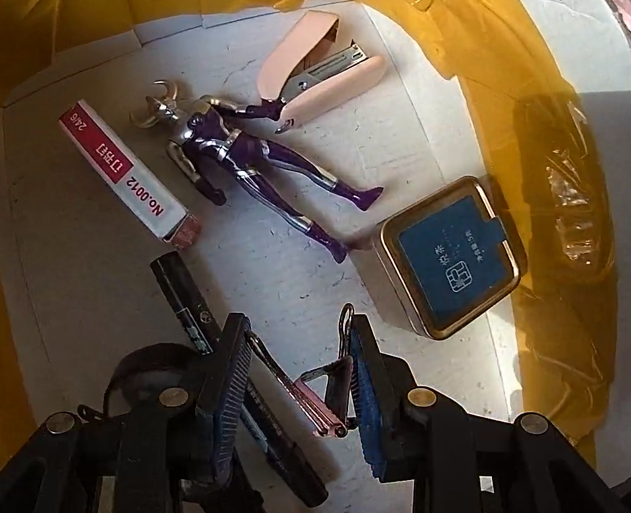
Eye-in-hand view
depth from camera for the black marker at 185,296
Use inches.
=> ~5.9 inches
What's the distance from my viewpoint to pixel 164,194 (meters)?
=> ~0.126 meters
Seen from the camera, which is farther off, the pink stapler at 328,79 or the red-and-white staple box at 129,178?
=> The pink stapler
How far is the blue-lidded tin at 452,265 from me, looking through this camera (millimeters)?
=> ~129 millimeters
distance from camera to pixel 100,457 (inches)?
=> ~2.5 inches
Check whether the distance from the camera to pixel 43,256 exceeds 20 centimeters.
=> No
